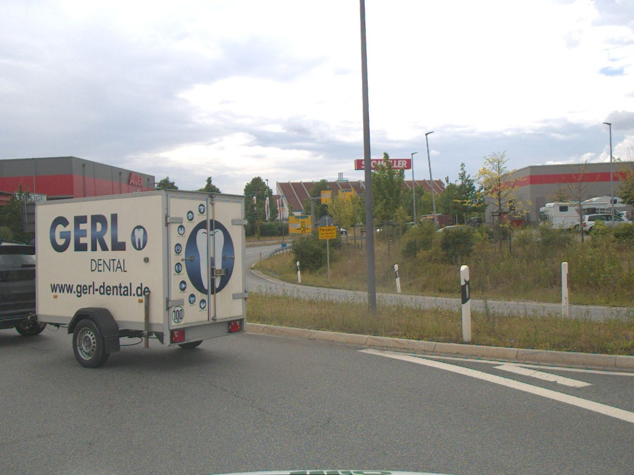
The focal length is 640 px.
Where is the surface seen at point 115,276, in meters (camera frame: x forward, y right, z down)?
(7.98, -2.53, 0.47)

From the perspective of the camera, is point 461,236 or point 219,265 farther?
point 461,236

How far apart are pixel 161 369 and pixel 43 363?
1.95 meters

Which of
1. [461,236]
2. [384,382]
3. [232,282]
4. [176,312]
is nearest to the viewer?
[384,382]

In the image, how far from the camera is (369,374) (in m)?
7.16

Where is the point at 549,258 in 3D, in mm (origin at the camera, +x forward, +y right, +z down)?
(23409, 8464, 718)

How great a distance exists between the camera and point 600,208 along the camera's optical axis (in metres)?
59.1

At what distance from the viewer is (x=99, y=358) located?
7.79 m

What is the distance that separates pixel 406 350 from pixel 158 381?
3.36 m

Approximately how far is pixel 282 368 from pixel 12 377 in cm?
322

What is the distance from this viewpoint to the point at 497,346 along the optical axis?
8265 mm

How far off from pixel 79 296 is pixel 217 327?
6.75 feet

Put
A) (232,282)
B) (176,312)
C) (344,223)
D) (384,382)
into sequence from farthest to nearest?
(344,223), (232,282), (176,312), (384,382)

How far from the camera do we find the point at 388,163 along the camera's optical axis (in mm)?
45210

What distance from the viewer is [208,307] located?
7542 millimetres

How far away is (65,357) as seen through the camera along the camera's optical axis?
29.4 feet

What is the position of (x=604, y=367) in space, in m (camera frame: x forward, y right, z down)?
(7.26, 3.23, 1.40)

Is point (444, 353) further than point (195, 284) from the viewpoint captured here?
Yes

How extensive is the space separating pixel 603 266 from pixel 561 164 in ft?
186

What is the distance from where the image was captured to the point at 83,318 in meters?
8.28

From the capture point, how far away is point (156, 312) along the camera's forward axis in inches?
299

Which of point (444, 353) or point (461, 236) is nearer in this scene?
point (444, 353)

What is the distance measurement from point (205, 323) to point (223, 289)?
0.48m
